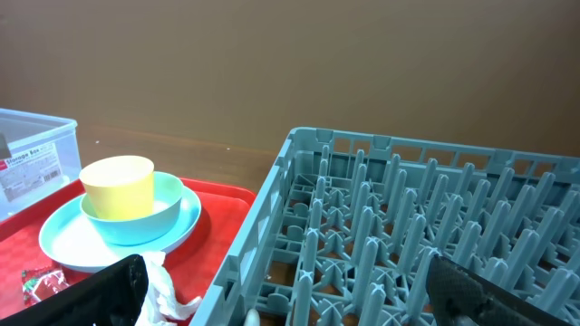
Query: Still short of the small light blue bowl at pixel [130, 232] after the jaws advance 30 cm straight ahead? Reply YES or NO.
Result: NO
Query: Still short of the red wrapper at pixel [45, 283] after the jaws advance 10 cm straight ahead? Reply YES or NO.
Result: YES
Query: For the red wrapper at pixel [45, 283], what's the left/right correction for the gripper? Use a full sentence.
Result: Measured sideways from the fingers, the position of the red wrapper at pixel [45, 283] is 23.8 cm to the left.
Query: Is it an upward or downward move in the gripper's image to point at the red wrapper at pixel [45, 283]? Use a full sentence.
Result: Judging by the wrist camera, the tool tip reaches alignment with the red wrapper at pixel [45, 283] by moving down.
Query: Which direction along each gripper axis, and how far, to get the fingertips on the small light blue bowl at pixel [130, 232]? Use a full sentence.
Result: Shift 17.6 cm to the left, 13.5 cm down and 19.0 cm forward.
